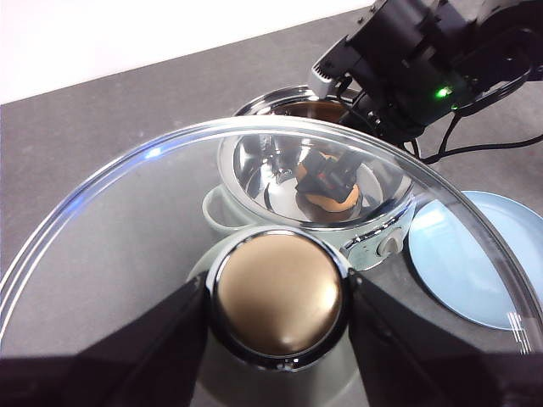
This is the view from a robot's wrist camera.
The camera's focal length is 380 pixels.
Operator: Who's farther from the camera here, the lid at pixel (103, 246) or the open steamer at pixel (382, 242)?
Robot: the lid
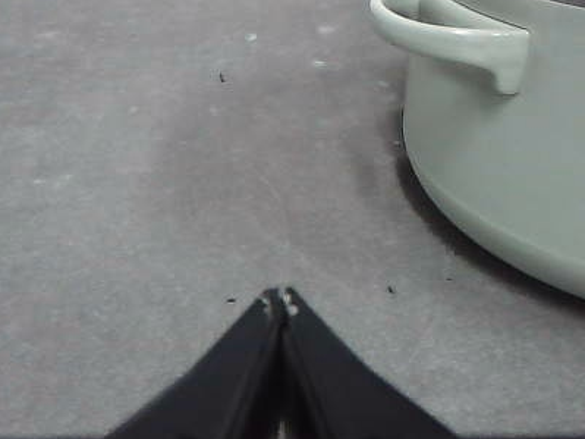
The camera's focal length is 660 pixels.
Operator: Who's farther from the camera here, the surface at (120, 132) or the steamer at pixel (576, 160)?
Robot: the surface at (120, 132)
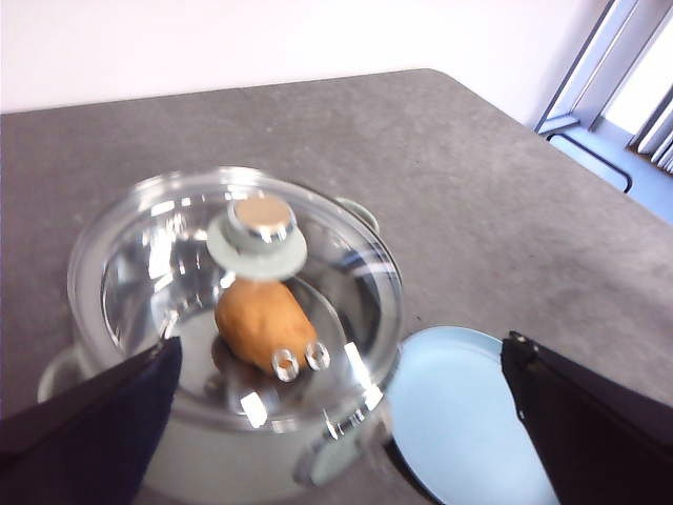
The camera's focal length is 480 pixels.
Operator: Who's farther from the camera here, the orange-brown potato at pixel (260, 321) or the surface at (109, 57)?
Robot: the surface at (109, 57)
